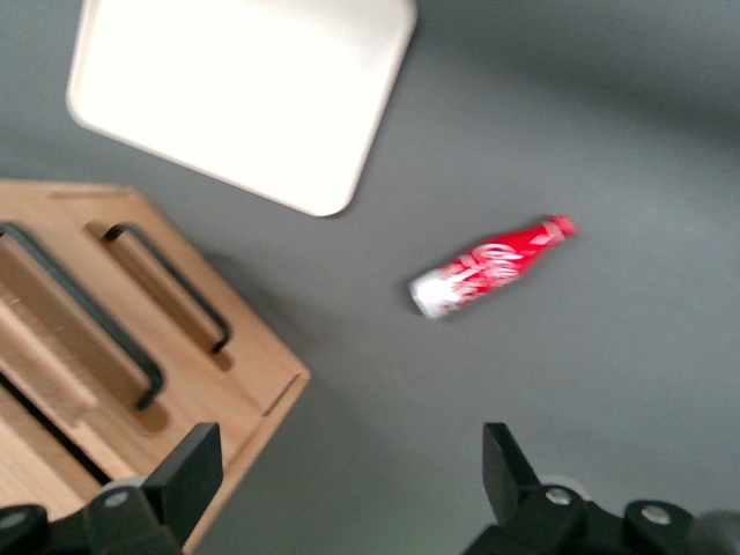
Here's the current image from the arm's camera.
**Question:** Would moving the bottle at (x=491, y=265) rightward in the camera view bring it horizontally closer to the handle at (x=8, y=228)?
**Answer:** No

**Question:** Approaching the handle to sweep it over to the bottle at (x=491, y=265): come at it from the right or left, in camera terms?
**Answer:** Left

**Question:** Would the lens need a shorter focus distance for the handle than for the bottle at (x=491, y=265)?
**Answer:** Yes

**Question:** If the handle and the bottle at (x=491, y=265) were towed in a line straight toward the camera, would the handle be in front?
**Answer:** Yes

